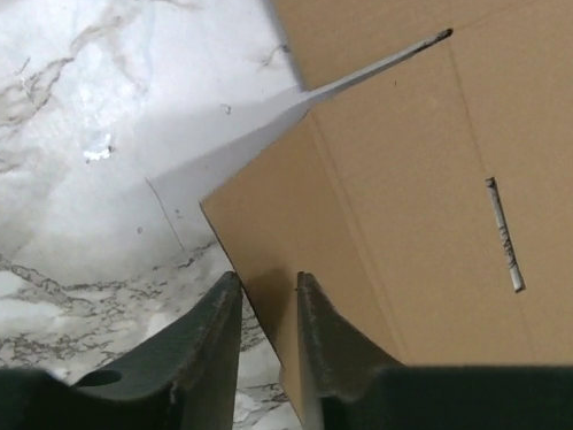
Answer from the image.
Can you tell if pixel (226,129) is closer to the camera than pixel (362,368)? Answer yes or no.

no

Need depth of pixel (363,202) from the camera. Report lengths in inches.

8.0 inches

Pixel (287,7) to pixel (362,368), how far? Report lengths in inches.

5.4 inches

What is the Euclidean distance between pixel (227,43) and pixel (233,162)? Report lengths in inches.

1.7 inches

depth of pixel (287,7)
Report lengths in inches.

7.0 inches

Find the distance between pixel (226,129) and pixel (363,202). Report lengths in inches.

2.4 inches

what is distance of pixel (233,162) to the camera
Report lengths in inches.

7.4 inches

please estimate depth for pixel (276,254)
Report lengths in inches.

7.8 inches

